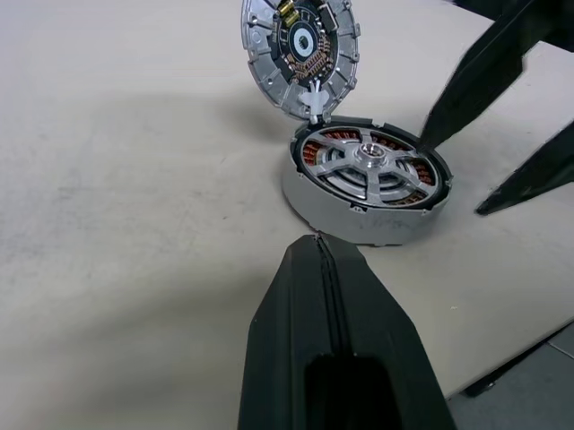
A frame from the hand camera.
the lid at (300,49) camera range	21.0 cm.
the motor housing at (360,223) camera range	17.6 cm.
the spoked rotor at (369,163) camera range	19.7 cm.
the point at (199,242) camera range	16.9 cm.
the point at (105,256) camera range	15.6 cm.
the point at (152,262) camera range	15.7 cm.
